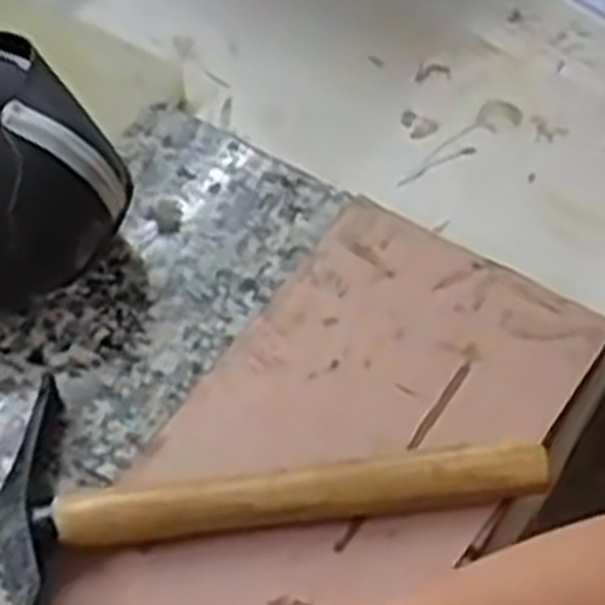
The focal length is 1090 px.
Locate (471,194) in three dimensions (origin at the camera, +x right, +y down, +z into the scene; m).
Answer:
(0.093, -0.058, 0.618)

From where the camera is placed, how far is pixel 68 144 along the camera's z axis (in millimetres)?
487

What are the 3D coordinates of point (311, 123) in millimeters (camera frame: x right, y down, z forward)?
(5, -98, 629)

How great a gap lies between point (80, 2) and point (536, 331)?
34.7 centimetres

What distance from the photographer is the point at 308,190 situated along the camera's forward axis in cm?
58.7

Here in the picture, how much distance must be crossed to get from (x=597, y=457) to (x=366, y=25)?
2.381 ft

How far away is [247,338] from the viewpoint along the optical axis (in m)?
0.530

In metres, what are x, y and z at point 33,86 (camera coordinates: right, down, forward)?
(-0.120, -0.094, 0.501)

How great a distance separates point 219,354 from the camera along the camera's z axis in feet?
1.722

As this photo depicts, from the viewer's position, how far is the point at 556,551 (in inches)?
14.54

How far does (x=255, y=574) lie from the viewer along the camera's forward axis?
1.497ft

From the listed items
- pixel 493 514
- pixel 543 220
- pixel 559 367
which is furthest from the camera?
pixel 543 220

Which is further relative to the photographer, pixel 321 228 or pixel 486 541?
pixel 321 228

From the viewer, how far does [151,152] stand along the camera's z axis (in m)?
0.601

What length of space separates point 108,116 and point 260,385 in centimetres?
19.8

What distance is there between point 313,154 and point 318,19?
101 millimetres

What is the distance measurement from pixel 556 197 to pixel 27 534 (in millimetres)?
349

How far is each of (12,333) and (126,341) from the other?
56mm

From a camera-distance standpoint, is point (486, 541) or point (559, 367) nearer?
point (486, 541)

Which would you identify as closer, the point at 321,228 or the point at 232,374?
the point at 232,374

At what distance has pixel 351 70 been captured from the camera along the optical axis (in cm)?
66.9

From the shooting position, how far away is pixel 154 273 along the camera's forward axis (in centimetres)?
55.4

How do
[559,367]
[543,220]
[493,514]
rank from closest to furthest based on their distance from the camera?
[493,514] → [559,367] → [543,220]
